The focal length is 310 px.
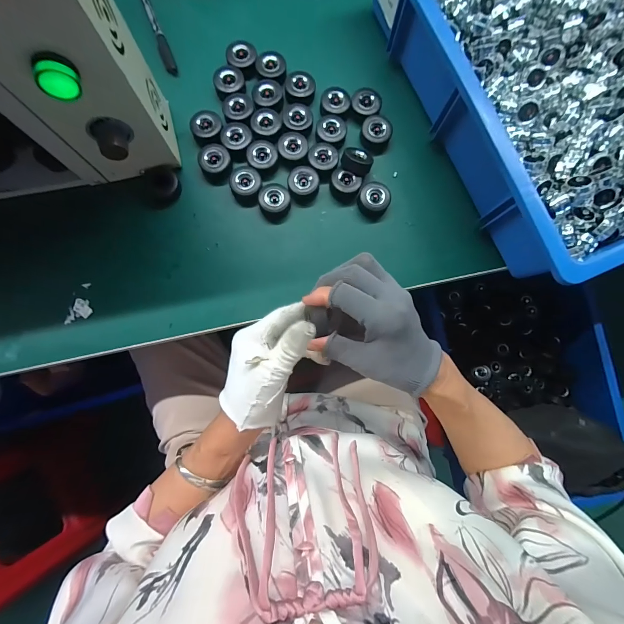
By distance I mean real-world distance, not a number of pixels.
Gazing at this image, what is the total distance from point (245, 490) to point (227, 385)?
10.0cm

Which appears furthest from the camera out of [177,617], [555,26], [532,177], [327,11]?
[327,11]

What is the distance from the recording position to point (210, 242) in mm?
370

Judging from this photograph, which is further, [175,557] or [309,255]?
[309,255]

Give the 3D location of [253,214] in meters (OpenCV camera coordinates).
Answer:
(-0.071, -0.120, 0.379)

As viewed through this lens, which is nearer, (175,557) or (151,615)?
(151,615)

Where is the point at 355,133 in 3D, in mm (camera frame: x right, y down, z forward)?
(55, -224, 389)

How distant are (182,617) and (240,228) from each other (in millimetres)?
350

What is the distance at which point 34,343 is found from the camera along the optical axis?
341 mm

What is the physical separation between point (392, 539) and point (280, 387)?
0.481 ft

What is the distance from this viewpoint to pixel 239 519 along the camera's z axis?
10.27 inches

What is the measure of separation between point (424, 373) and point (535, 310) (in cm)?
46.8

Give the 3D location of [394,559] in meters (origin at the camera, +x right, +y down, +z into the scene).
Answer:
(0.059, 0.175, 0.218)

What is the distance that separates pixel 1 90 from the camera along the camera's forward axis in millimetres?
238

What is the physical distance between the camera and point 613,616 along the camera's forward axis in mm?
180

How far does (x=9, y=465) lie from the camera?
0.675 metres

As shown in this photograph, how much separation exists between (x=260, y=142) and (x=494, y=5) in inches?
11.35

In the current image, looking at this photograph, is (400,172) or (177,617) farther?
(400,172)

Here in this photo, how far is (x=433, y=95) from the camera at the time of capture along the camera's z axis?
358 millimetres

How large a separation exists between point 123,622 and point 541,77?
60.7 centimetres

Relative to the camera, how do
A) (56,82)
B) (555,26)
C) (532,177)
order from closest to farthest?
(56,82), (532,177), (555,26)

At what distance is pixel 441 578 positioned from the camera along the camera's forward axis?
0.685 ft

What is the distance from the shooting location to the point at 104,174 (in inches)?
13.80
